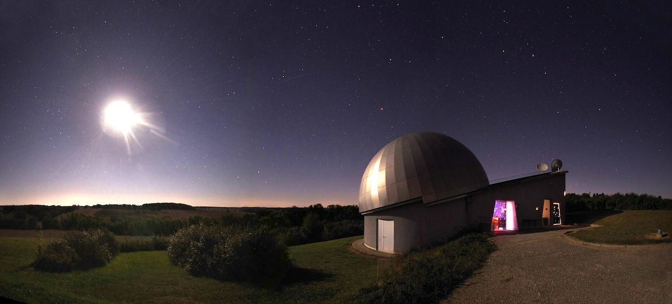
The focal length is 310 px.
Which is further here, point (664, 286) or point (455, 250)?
point (455, 250)

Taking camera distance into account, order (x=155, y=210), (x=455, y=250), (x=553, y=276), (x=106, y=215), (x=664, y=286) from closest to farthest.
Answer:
(x=664, y=286) < (x=553, y=276) < (x=455, y=250) < (x=106, y=215) < (x=155, y=210)

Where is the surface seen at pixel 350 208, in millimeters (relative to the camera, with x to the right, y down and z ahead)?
(2051, 8162, 44406)

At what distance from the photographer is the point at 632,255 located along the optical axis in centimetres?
884

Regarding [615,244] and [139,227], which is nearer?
[615,244]

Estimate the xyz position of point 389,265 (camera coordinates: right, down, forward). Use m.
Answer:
(2.33, 4.93, 13.45)

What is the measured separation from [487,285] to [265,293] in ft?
22.0

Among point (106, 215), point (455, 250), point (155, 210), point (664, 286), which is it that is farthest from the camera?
point (155, 210)

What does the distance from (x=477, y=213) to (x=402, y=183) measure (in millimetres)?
4465

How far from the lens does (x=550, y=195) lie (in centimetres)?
1972

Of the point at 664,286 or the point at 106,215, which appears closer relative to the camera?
the point at 664,286

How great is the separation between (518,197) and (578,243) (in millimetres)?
7613

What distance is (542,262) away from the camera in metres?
9.11

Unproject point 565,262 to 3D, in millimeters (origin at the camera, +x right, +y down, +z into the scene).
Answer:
(6541, 3171, 8820)

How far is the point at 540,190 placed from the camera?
19.3 m

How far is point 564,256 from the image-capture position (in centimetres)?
949

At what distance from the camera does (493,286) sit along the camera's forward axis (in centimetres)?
777

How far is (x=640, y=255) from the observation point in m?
8.82

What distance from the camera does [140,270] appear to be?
1244 centimetres

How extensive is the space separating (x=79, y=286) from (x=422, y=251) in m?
13.3

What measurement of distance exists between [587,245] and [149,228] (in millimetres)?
28495

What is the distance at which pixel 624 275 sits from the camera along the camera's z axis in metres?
7.38

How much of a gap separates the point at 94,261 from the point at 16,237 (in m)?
6.94
